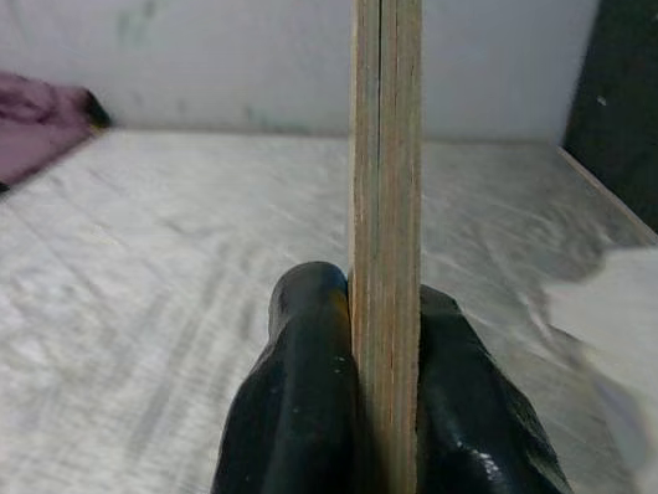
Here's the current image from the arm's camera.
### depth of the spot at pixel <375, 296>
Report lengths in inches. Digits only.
2.7

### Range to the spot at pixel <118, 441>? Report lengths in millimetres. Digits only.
513

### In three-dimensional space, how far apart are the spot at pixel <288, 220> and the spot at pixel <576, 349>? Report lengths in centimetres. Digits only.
54.3

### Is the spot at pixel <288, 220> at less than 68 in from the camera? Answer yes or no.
yes

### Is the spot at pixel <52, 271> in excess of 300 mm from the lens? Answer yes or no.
yes

